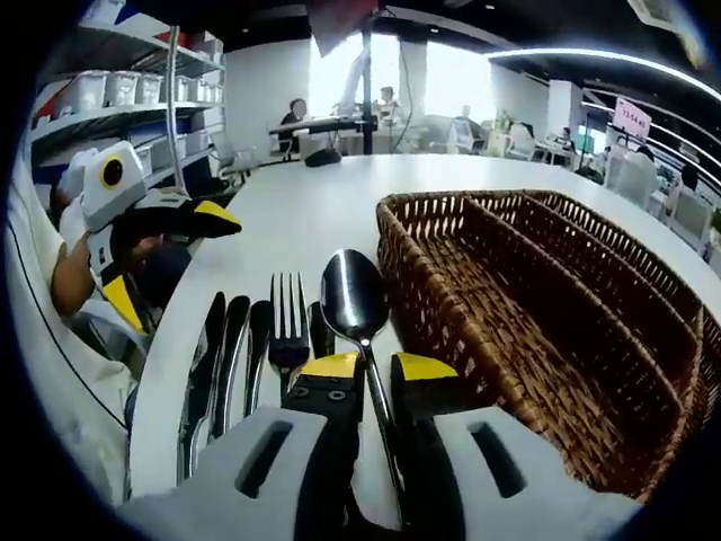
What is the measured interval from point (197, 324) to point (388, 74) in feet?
14.383

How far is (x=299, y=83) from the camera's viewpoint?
3.070 meters

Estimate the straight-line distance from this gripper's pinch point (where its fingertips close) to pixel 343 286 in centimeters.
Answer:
4.9

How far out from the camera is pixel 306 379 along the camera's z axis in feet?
0.263

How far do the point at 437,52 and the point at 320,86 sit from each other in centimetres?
229.6

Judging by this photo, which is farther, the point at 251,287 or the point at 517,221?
the point at 517,221

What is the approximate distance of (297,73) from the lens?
298.5 centimetres

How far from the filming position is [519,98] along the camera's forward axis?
366.9 cm

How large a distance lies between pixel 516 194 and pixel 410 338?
192 mm

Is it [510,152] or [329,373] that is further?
[510,152]

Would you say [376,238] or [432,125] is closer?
[376,238]

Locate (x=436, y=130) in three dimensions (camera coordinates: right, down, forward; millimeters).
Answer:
(895, -1731, 3071)

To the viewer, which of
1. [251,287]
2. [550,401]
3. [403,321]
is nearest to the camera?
[550,401]

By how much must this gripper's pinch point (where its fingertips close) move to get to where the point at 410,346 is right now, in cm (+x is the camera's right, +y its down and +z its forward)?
(1.0, 0.1, 0.3)

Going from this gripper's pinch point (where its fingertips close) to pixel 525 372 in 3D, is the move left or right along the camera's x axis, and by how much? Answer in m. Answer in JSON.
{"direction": "right", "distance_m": 0.073}

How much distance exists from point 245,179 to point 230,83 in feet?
6.319

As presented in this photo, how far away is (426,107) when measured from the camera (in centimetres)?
362.2

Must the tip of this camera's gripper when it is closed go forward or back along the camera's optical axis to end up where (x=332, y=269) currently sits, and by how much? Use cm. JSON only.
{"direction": "forward", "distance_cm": 3.2}

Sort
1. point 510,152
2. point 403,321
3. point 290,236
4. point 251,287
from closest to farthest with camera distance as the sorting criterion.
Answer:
point 403,321 → point 251,287 → point 290,236 → point 510,152

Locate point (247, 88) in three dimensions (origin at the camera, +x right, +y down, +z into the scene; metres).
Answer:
(-2.084, -2.638, 2.822)

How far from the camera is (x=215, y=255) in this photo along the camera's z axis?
21.0 centimetres

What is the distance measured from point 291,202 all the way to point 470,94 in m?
4.827

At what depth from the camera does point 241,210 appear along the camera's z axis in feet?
1.025

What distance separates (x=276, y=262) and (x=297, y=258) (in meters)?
0.020

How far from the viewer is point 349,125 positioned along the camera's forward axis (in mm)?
690

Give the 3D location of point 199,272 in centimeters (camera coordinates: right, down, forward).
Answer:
(-17.0, 2.2, 18.6)

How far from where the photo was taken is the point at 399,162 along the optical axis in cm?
54.3
